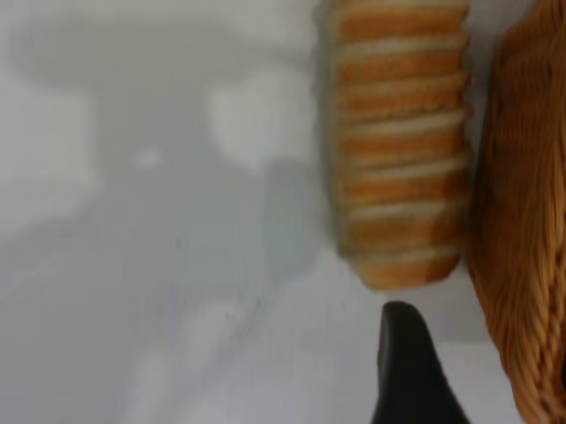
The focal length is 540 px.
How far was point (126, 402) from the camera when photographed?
21.0cm

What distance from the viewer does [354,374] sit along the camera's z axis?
23.5 cm

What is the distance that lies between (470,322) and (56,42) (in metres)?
0.20

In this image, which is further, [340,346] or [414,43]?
[340,346]

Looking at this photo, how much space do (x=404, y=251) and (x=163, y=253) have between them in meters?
0.09

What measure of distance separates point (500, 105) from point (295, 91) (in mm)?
84

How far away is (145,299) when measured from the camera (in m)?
0.21

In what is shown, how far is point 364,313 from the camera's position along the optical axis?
9.17 inches

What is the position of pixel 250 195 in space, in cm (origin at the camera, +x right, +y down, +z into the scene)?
(-1.5, -0.9, 21.4)

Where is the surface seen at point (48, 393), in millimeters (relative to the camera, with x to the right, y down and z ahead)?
(-89, 65, 202)

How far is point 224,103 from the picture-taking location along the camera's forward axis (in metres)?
0.21

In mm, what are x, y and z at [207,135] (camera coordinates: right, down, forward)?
(-31, -32, 207)

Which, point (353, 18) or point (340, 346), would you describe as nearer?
point (353, 18)

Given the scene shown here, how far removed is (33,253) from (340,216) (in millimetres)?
114

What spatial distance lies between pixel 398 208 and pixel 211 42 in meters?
0.09

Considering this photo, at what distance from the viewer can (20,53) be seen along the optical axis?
187 millimetres

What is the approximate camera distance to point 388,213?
0.670 feet

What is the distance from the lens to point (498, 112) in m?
0.22

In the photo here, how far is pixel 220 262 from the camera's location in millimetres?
214

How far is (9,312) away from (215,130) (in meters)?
0.10
